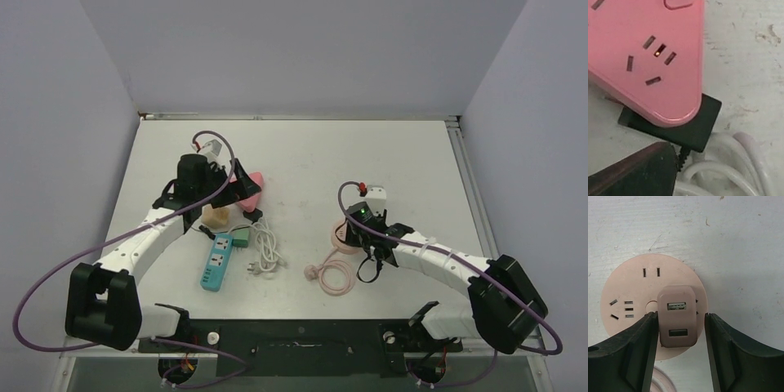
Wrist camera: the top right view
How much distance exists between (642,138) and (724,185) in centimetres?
6.7

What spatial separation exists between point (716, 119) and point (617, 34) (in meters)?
0.101

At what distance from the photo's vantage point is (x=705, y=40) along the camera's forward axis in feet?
0.952

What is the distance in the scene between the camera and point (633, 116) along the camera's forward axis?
25.5 cm

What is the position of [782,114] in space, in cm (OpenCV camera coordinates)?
(7.3, 1.3, 31.3)

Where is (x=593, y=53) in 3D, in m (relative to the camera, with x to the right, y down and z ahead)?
(-0.042, -0.021, 0.218)

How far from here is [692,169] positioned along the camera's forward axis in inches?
10.60

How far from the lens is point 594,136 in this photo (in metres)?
0.269

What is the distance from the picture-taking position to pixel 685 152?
0.891 feet

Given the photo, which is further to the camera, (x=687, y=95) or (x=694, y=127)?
(x=694, y=127)

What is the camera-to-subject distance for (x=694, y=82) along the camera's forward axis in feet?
0.739

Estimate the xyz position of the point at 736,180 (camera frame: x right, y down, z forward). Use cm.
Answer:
(3.2, 5.2, 26.9)

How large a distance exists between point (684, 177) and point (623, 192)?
0.512 feet

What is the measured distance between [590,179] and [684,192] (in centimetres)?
15.0

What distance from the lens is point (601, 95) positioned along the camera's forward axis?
0.269 metres

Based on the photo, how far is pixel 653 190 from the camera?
13.6cm

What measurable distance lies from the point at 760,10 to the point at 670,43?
10.6 cm

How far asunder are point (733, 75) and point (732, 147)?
5.0 centimetres

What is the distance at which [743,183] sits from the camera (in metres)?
0.268
